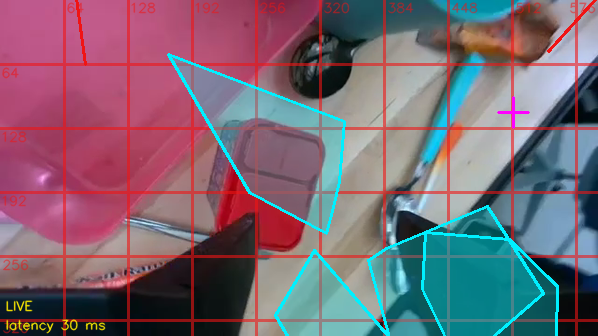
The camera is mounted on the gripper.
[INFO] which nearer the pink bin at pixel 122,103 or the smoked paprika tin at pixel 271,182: the smoked paprika tin
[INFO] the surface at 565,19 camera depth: 33.1cm
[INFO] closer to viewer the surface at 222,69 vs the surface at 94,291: the surface at 94,291
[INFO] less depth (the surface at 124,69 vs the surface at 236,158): the surface at 236,158
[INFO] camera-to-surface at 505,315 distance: 5.7cm
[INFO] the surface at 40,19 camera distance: 17.3cm
